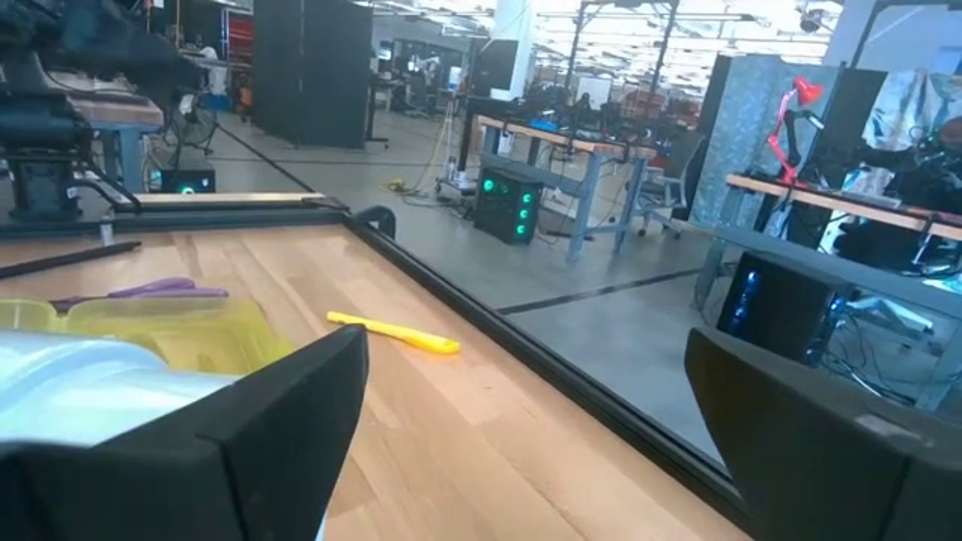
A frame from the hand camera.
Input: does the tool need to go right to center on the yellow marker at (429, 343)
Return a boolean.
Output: false
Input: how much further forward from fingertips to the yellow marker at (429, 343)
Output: around 321 millimeters
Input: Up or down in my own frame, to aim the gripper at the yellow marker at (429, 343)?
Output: down
